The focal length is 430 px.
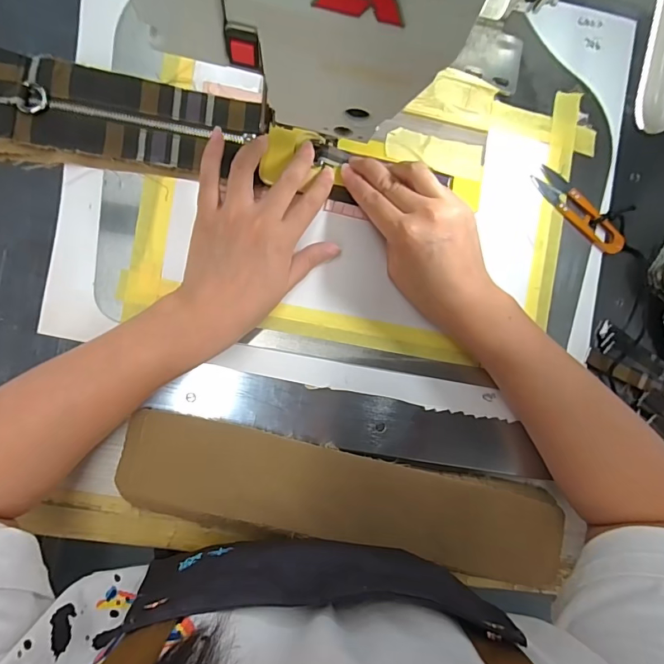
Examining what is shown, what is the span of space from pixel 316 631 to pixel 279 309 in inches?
8.96

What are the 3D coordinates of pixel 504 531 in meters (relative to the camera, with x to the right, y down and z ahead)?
(0.148, 0.172, 0.364)

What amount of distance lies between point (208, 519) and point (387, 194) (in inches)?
11.69

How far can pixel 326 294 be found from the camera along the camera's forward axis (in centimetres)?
37.1

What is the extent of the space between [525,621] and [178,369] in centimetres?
31.5

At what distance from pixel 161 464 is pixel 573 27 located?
532 mm

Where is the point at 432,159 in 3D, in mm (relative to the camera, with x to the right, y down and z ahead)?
(87, -149, 385)

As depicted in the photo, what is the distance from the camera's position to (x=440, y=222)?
324mm

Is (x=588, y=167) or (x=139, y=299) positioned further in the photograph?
(x=588, y=167)

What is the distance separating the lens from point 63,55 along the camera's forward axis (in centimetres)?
35.2

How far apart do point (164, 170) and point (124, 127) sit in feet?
0.141

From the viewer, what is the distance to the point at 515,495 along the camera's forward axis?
14.39 inches

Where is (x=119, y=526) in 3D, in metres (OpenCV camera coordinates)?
(-0.179, 0.164, 0.355)

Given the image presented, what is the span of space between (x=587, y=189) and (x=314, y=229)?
259mm

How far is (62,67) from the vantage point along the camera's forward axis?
35.0 cm

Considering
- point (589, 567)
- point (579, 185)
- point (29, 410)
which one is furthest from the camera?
point (579, 185)

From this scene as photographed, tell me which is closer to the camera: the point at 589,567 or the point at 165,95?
the point at 589,567

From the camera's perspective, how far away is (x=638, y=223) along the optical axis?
1.441 feet

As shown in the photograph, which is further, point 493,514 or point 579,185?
point 579,185

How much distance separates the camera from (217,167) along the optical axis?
32.5cm

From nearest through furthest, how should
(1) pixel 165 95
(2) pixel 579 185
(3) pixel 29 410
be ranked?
(3) pixel 29 410, (1) pixel 165 95, (2) pixel 579 185

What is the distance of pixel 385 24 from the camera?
189mm

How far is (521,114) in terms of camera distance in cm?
40.5
